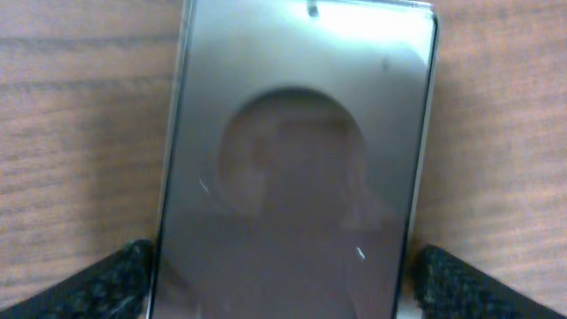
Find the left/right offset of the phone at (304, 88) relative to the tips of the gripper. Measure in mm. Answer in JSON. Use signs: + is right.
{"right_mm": 6}
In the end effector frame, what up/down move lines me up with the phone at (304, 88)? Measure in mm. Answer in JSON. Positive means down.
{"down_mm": -54}
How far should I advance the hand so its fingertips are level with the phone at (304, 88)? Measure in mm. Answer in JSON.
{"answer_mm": 13}
